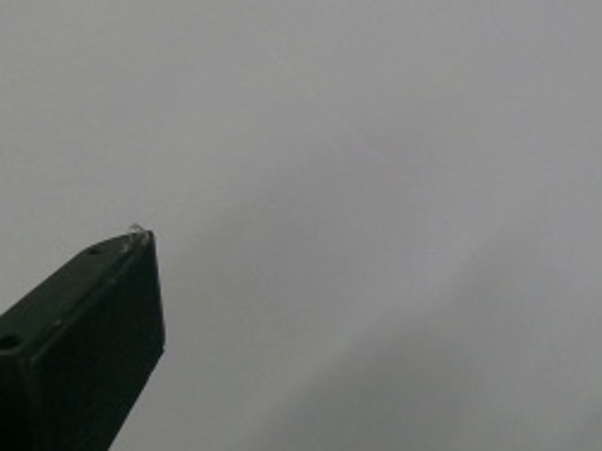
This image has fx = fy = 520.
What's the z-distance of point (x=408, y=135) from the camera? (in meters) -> Point (x=408, y=135) sits about 0.180 meters away.
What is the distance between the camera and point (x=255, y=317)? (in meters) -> Point (x=255, y=317) sits about 0.158 meters away.
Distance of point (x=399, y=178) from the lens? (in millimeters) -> Somewhere near 172 millimeters.
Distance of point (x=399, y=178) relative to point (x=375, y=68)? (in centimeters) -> 5.5 centimeters or so.
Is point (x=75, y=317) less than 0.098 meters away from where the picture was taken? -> Yep
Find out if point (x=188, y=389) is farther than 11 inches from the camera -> Nope
